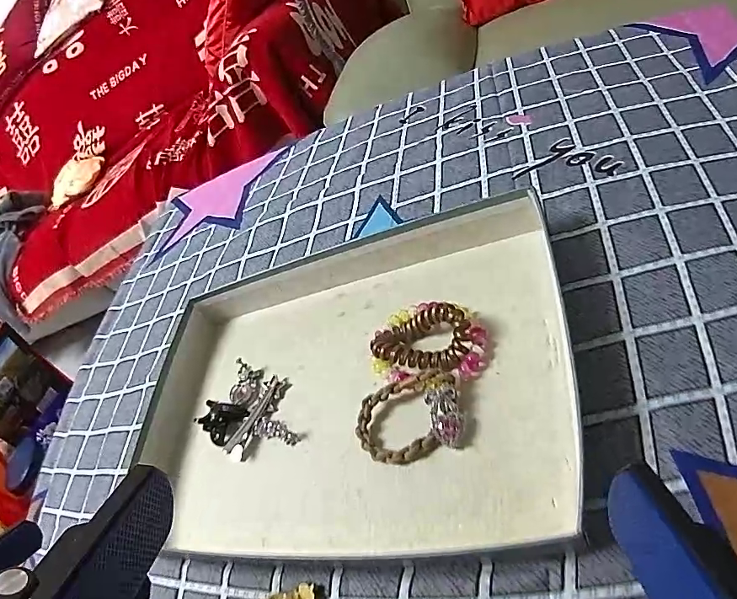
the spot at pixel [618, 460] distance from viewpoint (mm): 210
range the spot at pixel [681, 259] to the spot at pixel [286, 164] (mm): 455
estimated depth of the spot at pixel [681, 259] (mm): 256
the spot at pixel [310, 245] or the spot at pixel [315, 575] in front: spot at pixel [315, 575]
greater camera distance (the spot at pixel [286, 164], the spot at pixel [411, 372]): spot at pixel [286, 164]
